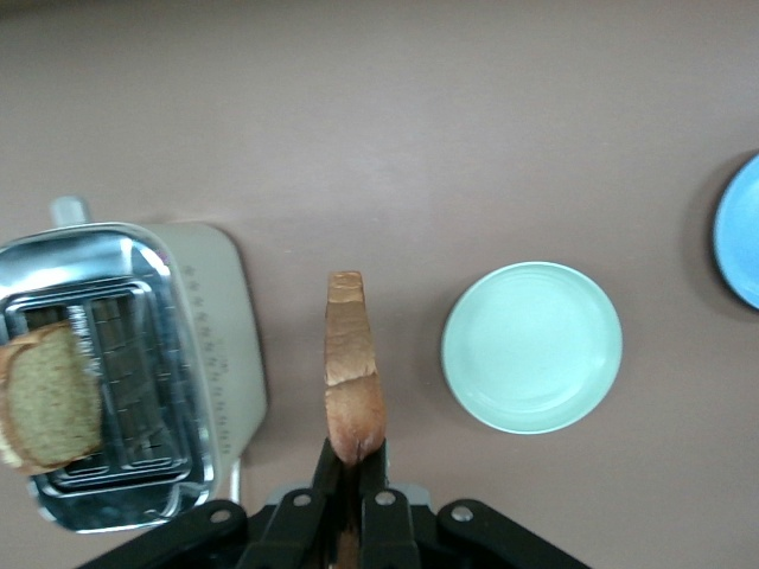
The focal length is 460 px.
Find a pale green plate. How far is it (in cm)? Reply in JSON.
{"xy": [533, 346], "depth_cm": 53.0}
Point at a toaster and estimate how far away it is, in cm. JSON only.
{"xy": [219, 344], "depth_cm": 41.1}
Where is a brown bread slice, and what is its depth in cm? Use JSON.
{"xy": [354, 362], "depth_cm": 16.1}
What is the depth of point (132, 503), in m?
0.37
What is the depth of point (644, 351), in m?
0.53
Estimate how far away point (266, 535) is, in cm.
9.7
